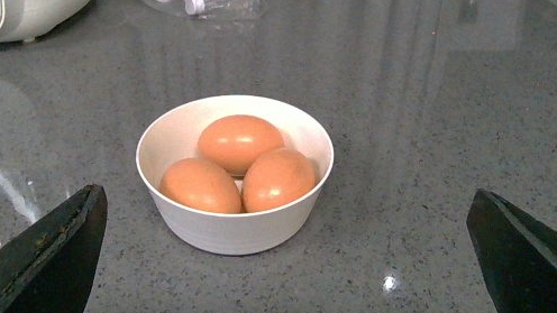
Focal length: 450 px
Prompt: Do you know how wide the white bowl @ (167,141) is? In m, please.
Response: 0.111 metres

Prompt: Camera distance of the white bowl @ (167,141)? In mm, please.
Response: 297 millimetres

